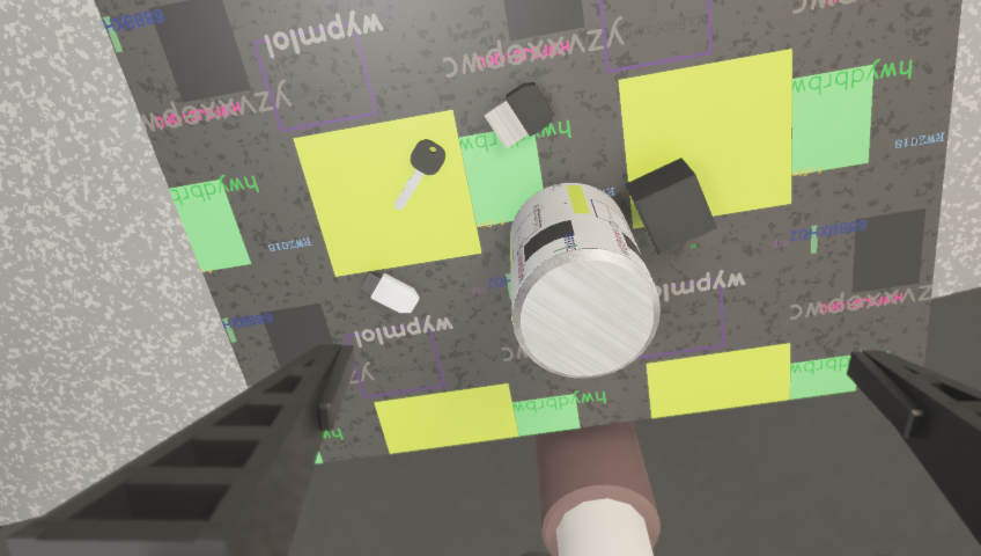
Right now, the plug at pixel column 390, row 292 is 0.333 meters from the gripper tips.
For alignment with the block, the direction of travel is right.
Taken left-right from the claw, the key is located 0.062 meters left.
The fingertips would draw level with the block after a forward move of 0.264 meters.
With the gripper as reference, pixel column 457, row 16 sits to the left.
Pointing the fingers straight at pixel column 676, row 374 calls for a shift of 0.110 meters right and 0.185 meters down.
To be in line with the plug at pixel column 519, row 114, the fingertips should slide 0.004 meters left.
